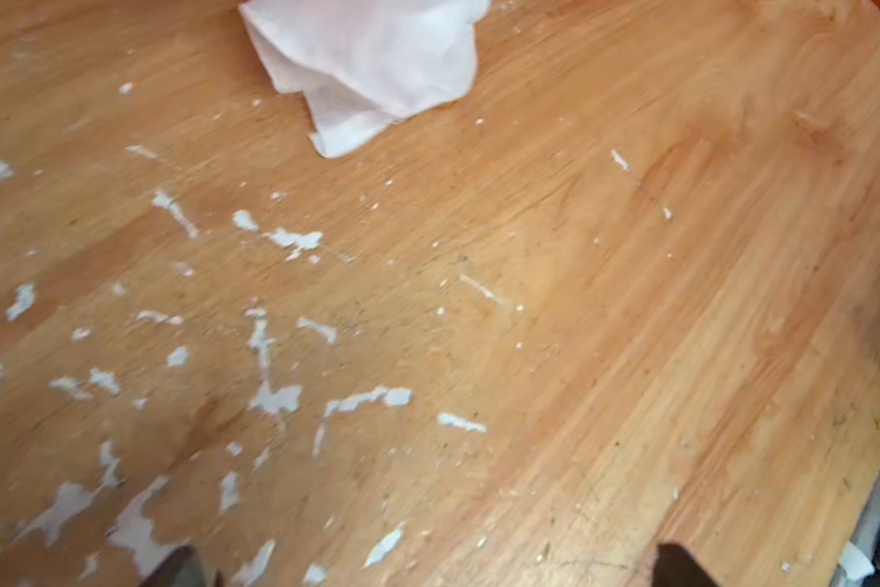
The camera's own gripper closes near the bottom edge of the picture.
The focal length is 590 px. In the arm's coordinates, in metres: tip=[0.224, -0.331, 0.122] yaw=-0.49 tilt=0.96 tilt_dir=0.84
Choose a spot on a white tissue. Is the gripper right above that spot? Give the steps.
White tissue: at (363, 44)
Where the gripper would land: (328, 561)
Offset right in the image ≈ -0.008 m (measured parallel to the ground, though from here the point appears right of the landing spot)
Offset up in the image ≈ 0.150 m
Image right, in the arm's axes = (cos(yaw), sin(yaw)) = (cos(-0.49), sin(-0.49)) = (0.882, -0.471)
Image up, in the arm's axes = (-sin(yaw), cos(yaw)) = (0.471, 0.882)
Move = offset right × image right + offset up × image up = -0.008 × (0.882, -0.471) + 0.150 × (0.471, 0.882) = (0.064, 0.136) m
Goal = tip + move = (0.224, -0.331) + (0.064, 0.136) = (0.288, -0.195) m
Distance to move = √(0.064² + 0.136²) = 0.150 m
Lined up (within 0.02 m)? 0.150 ≥ 0.02, so no
